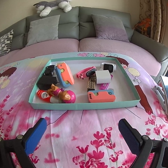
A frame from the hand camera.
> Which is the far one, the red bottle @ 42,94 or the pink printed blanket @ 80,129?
The red bottle.
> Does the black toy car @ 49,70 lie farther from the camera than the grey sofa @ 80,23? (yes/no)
No.
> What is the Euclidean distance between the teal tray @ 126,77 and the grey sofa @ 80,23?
40.8 inches.
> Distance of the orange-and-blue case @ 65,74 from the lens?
9.5 inches.
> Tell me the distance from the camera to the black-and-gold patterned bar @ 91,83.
9.8 inches.
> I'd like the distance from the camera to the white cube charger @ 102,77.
9.5 inches.
